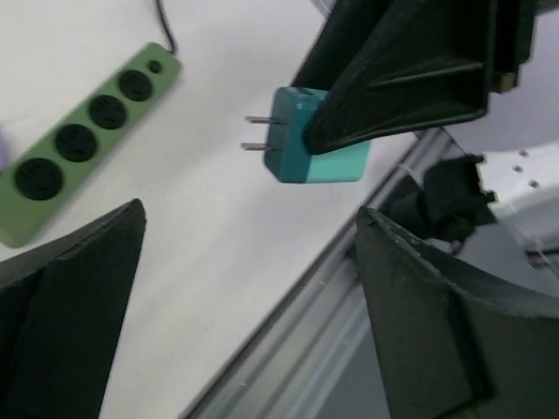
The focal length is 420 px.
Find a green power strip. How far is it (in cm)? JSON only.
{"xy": [76, 159], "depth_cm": 35.4}
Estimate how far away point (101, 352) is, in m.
0.111
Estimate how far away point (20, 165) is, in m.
0.329
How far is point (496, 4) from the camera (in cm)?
16.2
